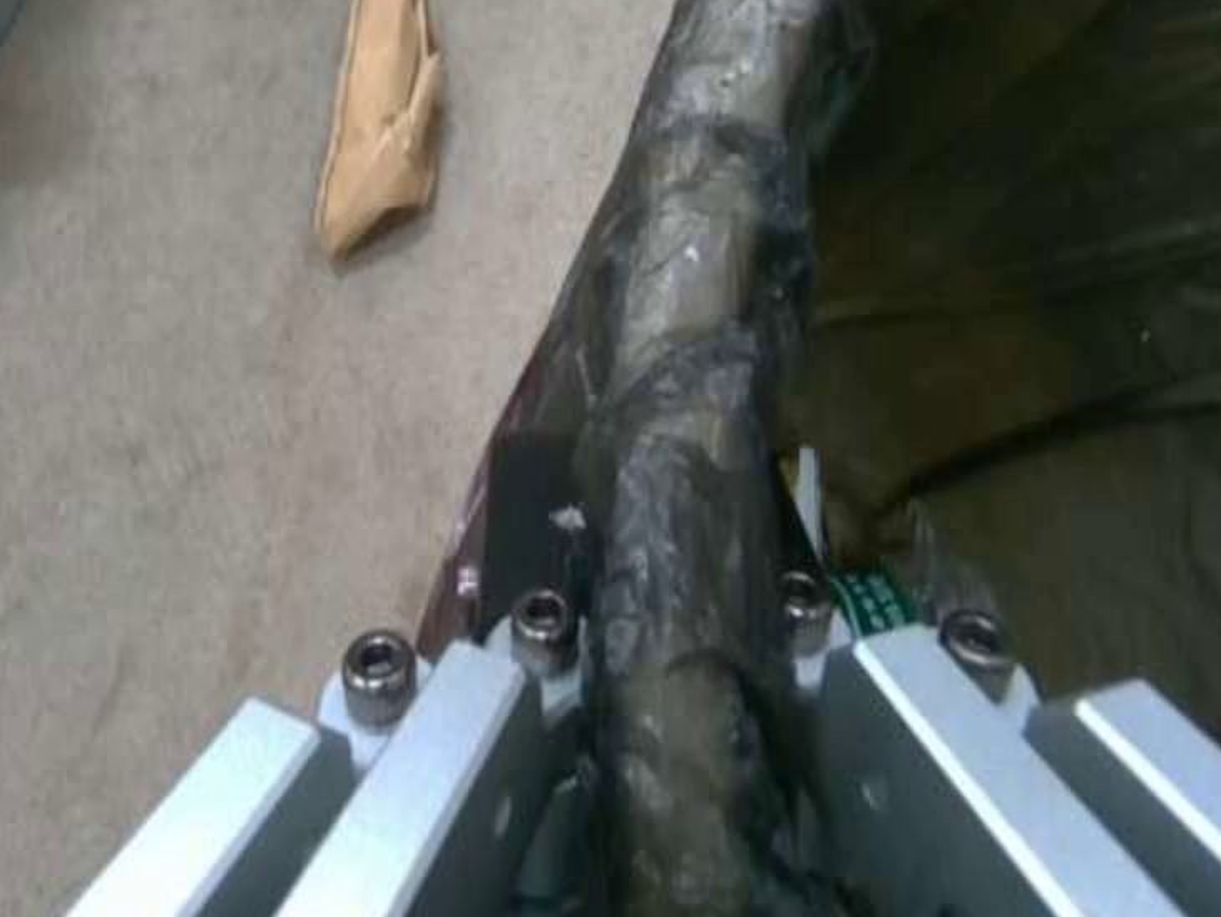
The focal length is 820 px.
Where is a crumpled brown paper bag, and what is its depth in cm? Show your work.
Position in the image: (385, 116)
Opposite edges: (335, 109), (437, 127)
Span in pixels = √((437 - 335)² + (127 - 109)²) = 104 px
Real span ≈ 7.6 cm
Distance from the camera = focal length × real span / span in pixels = 820 × 7.6 / 104 = 59.9 cm
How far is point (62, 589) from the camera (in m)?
0.487
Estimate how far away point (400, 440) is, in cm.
52.4
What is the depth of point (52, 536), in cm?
50.0
